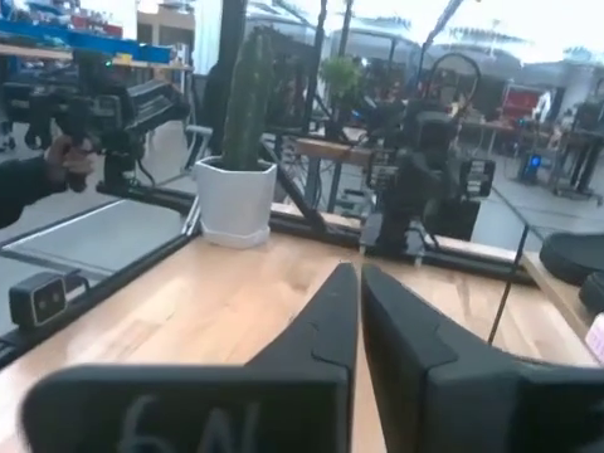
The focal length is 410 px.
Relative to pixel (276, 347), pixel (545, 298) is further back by 24.5 inches.
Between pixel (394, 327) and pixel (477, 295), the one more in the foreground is pixel (394, 327).
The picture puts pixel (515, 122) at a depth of 174.5 inches.
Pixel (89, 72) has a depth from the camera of 31.6 inches.
